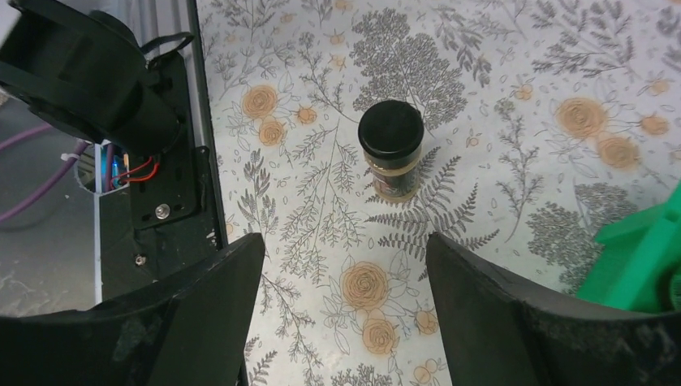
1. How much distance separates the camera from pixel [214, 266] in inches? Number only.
4.0
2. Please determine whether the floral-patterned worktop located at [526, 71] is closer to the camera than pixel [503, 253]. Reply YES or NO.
NO
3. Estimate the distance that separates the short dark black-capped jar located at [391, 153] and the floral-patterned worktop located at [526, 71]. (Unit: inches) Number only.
7.9
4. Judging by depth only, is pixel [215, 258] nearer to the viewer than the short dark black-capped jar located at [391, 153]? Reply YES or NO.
YES
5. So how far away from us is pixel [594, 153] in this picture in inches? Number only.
11.4
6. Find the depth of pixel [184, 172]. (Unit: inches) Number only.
13.6
